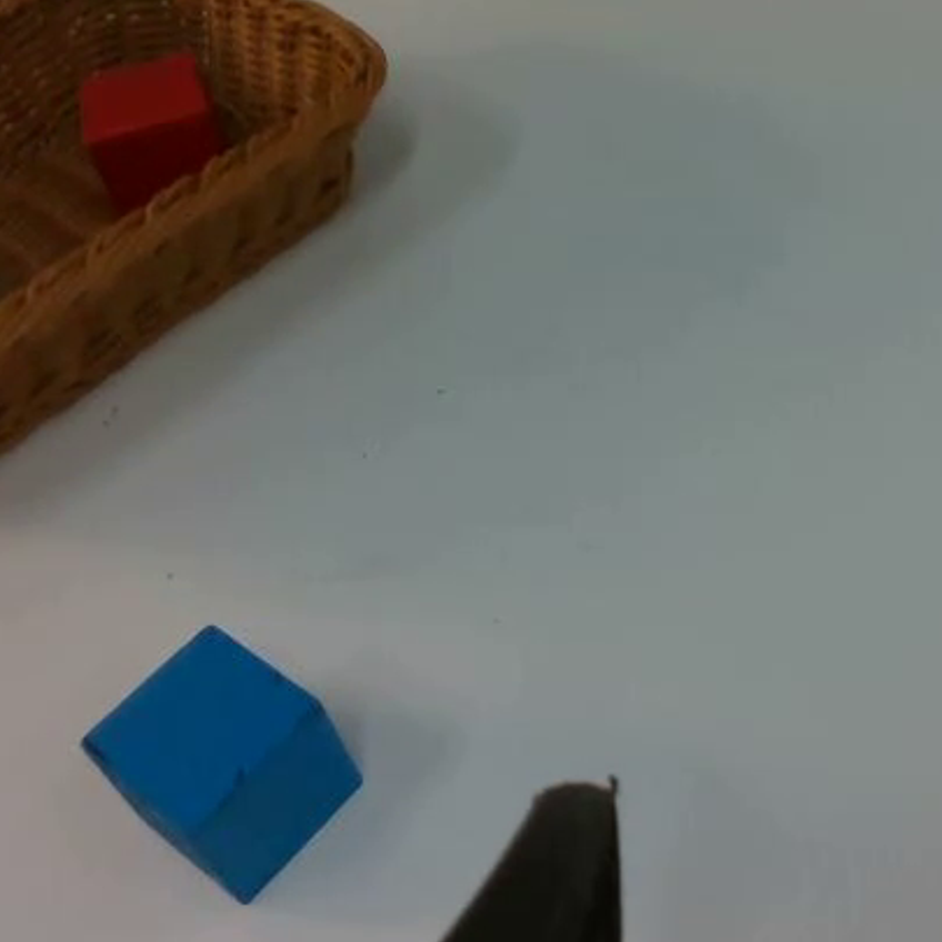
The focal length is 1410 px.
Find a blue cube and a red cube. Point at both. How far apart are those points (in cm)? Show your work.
Blue cube: pixel (222, 759), depth ≈ 39.2 cm
Red cube: pixel (152, 126), depth ≈ 56.8 cm
Gap in the image plane ≈ 23.5 cm
Depth gap = 56.8 − 39.2 = 17.6 cm
Total distance = √(gap in the image plane² + depth gap²) = √(23.5² + 17.6²) = 29.4 cm
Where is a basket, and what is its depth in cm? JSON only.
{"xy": [194, 215], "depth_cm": 53.1}
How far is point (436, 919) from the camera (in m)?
0.410
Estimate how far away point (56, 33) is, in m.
0.647
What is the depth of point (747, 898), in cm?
40.6
